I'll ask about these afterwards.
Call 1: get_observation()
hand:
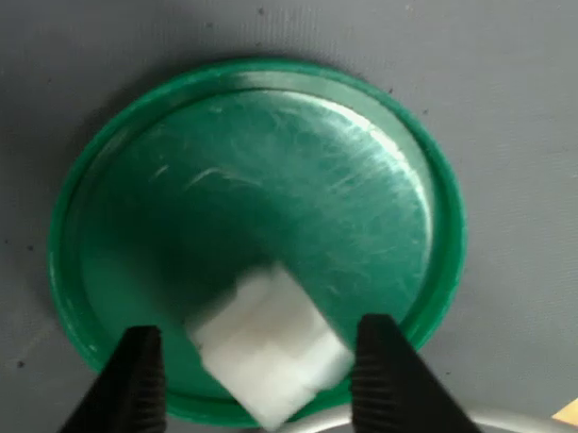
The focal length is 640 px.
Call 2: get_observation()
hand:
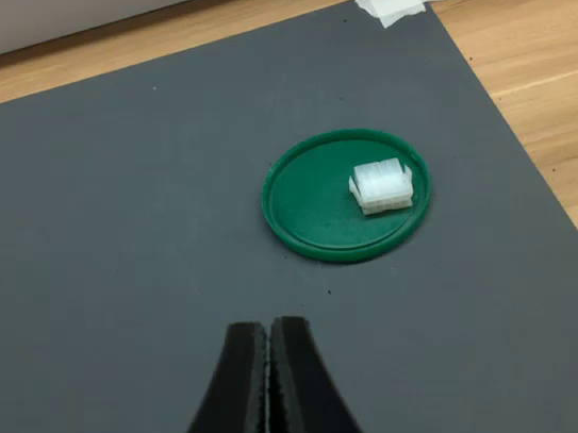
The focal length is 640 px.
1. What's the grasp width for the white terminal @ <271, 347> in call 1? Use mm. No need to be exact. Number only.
27
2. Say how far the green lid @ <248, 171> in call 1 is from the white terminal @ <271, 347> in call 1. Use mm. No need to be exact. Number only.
38
